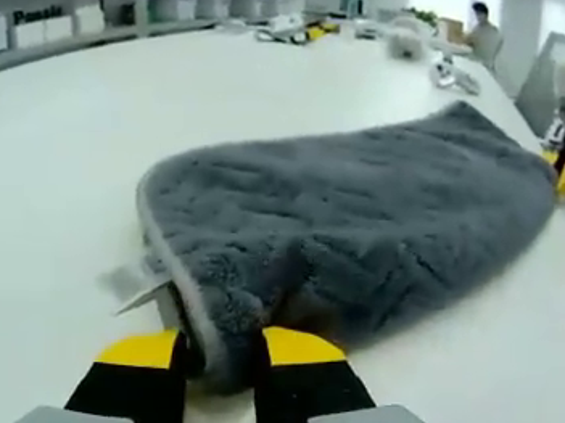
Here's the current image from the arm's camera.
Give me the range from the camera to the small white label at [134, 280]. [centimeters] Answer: 15.7 cm.
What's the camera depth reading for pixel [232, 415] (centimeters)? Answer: 10.9 cm or so.
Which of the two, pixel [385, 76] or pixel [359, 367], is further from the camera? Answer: It would be pixel [385, 76].
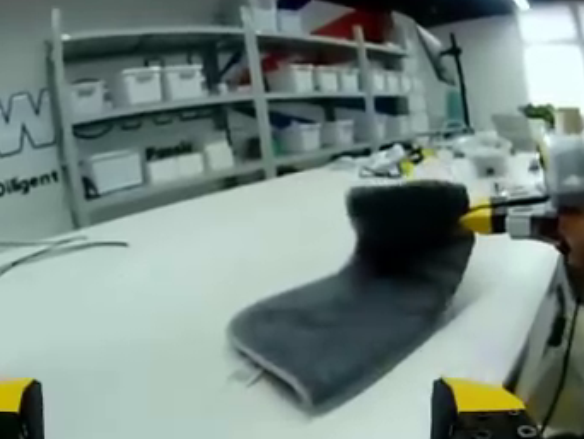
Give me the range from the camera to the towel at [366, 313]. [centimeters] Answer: 37.1 cm.
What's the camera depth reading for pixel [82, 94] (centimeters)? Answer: 201.3 cm or so.
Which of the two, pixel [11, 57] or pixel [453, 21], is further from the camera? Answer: It would be pixel [453, 21].
